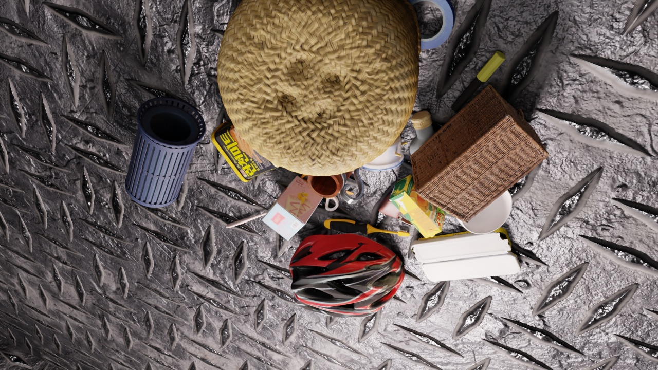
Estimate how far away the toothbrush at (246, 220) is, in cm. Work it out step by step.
Edges: (226, 227), (267, 212)
Real span parallel to the image plane ≈ 11.0 cm
Span in the image = sqrt((267 - 226)^2 + (227 - 212)^2) = 44 px
Focal length ≈ 470 px
Distance from the camera = focal length * real span / span in the image = 470 * 11.0 / 44 = 117.5 cm
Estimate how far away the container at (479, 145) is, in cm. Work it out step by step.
Edges: (428, 201), (523, 115)
Real span parallel to the image plane ≈ 21.2 cm
Span in the image = sqrt((523 - 428)^2 + (201 - 115)^2) = 128 px
Distance from the camera = focal length * real span / span in the image = 470 * 21.2 / 128 = 77.8 cm
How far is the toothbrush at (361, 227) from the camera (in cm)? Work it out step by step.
Edges: (323, 224), (408, 231)
Real span parallel to the image plane ≈ 19.1 cm
Span in the image = sqrt((408 - 323)^2 + (231 - 224)^2) = 85 px
Distance from the camera = focal length * real span / span in the image = 470 * 19.1 / 85 = 105.6 cm
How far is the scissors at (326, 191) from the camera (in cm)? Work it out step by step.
Edges: (300, 177), (346, 177)
Real span parallel to the image plane ≈ 10.1 cm
Span in the image = 346 - 300 = 46 px
Distance from the camera = focal length * real span / span in the image = 470 * 10.1 / 46 = 103.2 cm
